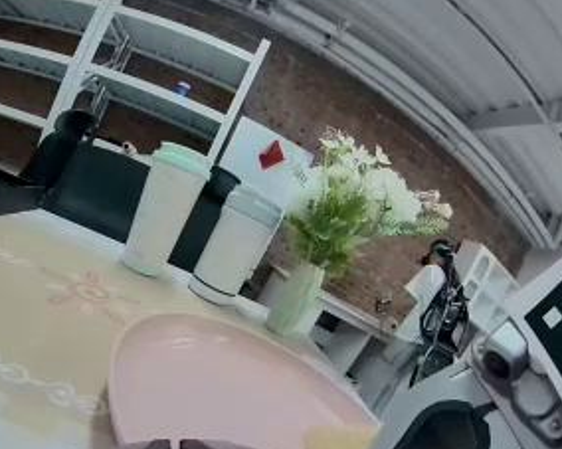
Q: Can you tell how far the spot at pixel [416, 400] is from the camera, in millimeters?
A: It's 183 millimeters away.
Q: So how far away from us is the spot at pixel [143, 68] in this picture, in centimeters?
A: About 217.7 centimeters from the camera.
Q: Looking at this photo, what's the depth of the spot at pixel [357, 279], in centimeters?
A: Around 290.3 centimeters.
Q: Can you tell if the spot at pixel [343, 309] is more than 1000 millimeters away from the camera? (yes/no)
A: yes
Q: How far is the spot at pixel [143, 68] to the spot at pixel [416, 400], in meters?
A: Around 2.676 meters, point to point.
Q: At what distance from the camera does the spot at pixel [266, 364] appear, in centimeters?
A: Maybe 28.6 centimeters.
